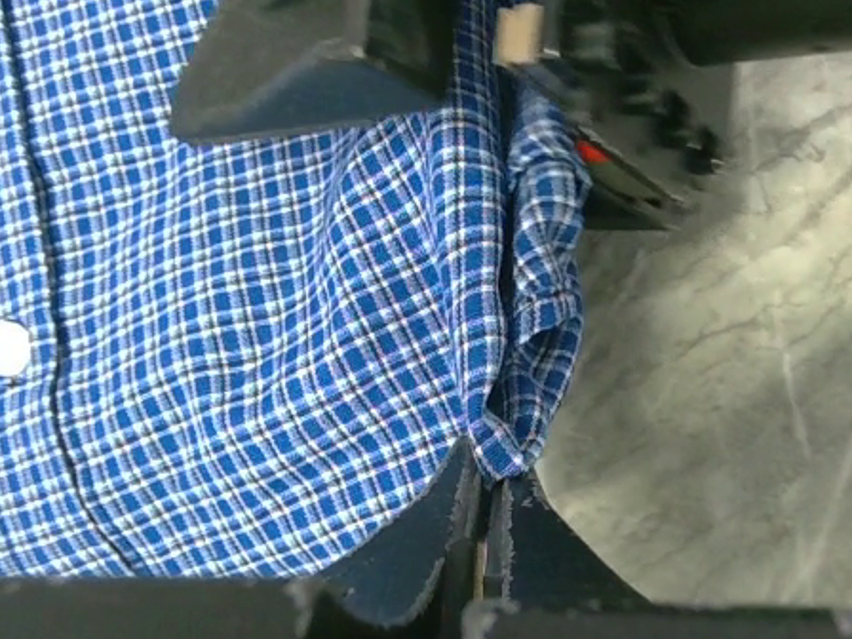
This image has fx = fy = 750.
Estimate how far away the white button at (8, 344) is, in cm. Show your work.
True size ≈ 1.4 cm
Edge pixels: (2, 374), (13, 322)
Size in the image = √((13 − 2)² + (374 − 322)²) = 53 px
Depth = focal length × true size ÷ size in the image = 750 × 1.4 ÷ 53 = 19.8 cm
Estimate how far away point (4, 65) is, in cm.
18.5
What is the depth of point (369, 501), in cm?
16.0
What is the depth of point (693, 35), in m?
0.133
